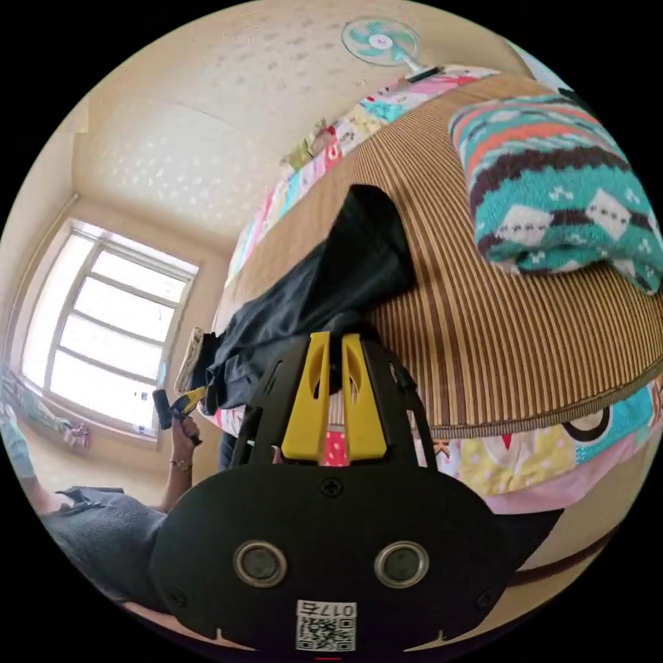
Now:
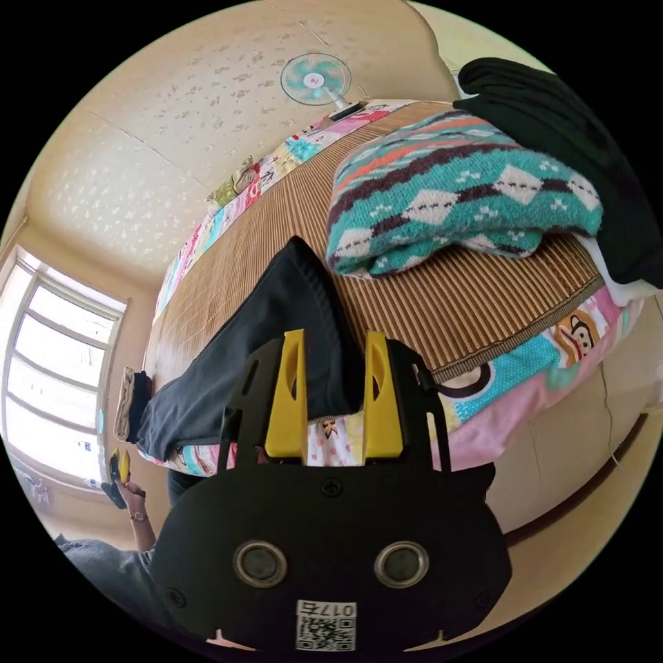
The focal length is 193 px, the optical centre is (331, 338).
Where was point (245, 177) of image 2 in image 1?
[320, 140]
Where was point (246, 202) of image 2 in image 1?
[325, 164]
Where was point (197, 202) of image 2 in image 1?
[269, 166]
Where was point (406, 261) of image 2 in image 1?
[564, 264]
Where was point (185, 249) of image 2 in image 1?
[259, 214]
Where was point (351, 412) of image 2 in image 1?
[474, 436]
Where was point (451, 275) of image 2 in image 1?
[597, 291]
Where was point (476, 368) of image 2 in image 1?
[600, 410]
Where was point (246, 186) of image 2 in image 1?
[322, 149]
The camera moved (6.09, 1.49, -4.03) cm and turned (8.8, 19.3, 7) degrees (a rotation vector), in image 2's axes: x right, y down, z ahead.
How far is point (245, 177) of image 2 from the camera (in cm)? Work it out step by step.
In image 1: (320, 140)
Lens distortion: too large to triangulate
Depth ≈ 79.4 cm
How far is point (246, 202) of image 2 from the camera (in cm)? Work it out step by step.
In image 1: (325, 164)
Lens distortion: too large to triangulate
Depth ≈ 67.8 cm
